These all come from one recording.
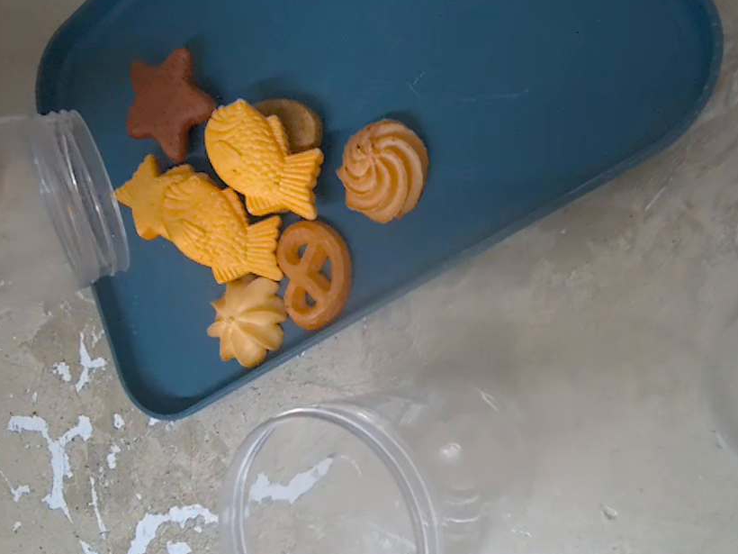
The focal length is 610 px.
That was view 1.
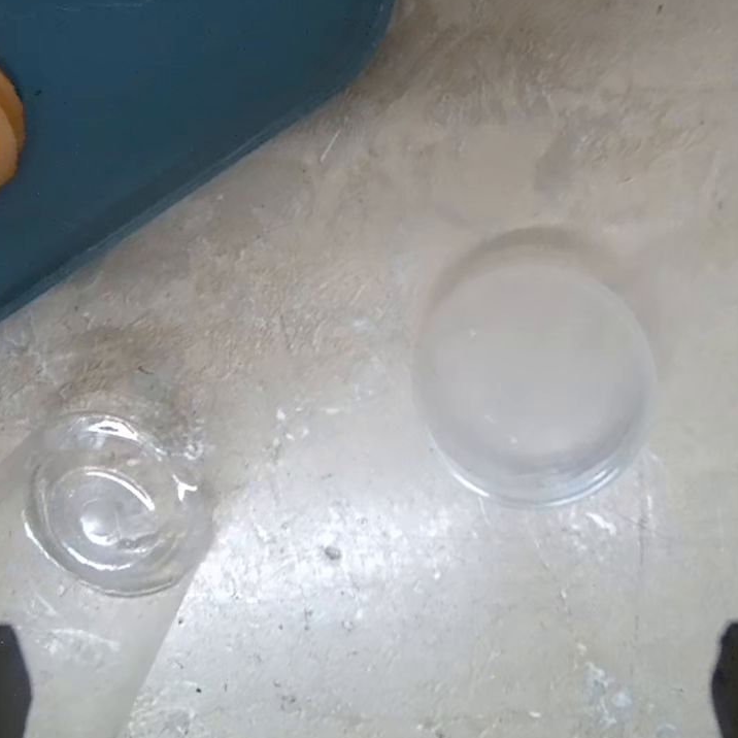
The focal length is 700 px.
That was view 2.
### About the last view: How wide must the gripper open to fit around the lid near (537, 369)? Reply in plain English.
A gripper closing on the lid near (537, 369) needs an opening of about 6.7 centimeters.

